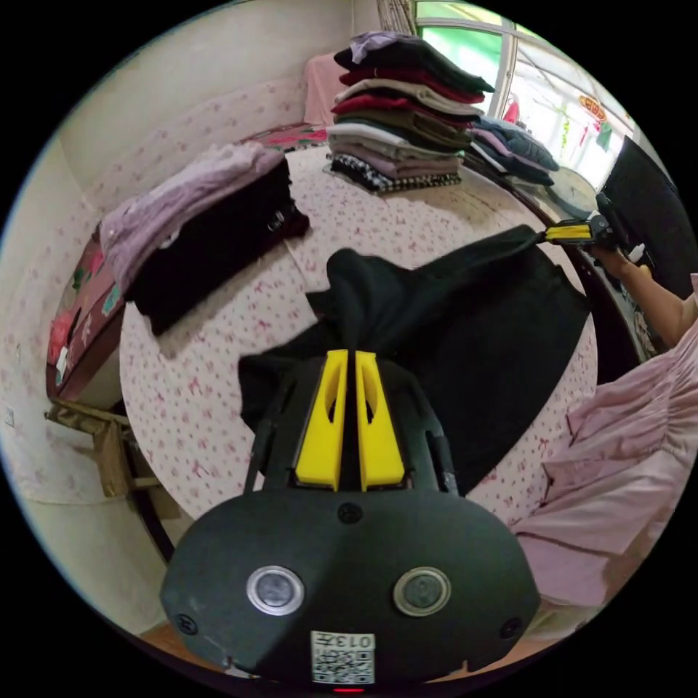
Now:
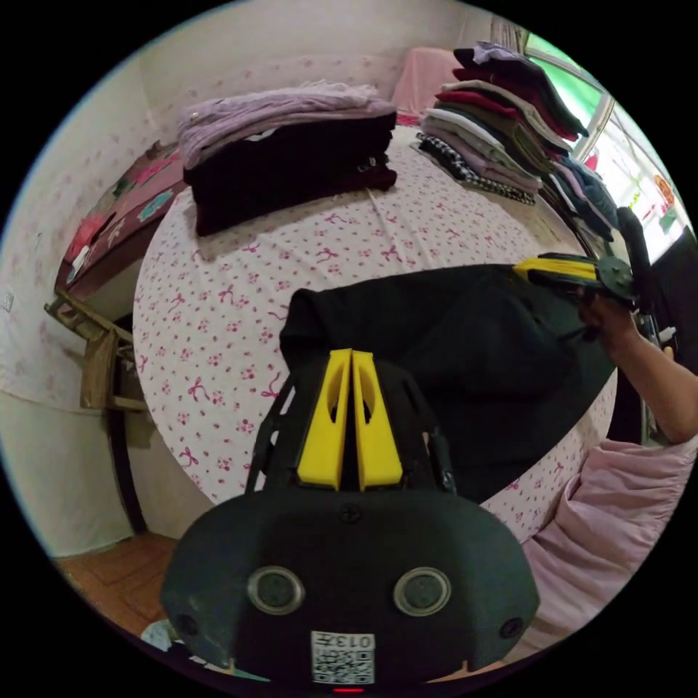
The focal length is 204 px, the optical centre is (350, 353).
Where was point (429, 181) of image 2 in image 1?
[344, 206]
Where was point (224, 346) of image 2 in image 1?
[206, 430]
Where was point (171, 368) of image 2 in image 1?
[173, 456]
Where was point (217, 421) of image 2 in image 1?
[220, 488]
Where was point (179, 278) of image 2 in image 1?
[154, 378]
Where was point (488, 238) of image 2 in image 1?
[412, 246]
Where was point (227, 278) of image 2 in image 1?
[191, 371]
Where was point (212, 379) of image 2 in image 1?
[206, 459]
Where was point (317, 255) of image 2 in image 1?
[254, 330]
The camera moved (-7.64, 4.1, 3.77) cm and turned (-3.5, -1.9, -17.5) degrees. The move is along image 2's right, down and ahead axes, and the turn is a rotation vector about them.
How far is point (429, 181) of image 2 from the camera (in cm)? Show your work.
Match in image 1: (344, 206)
Lens distortion: too large to triangulate
Depth by eye ≈ 36.5 cm
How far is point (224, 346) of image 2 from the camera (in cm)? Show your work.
Match in image 1: (206, 430)
Lens distortion: too large to triangulate
Depth by eye ≈ 22.6 cm
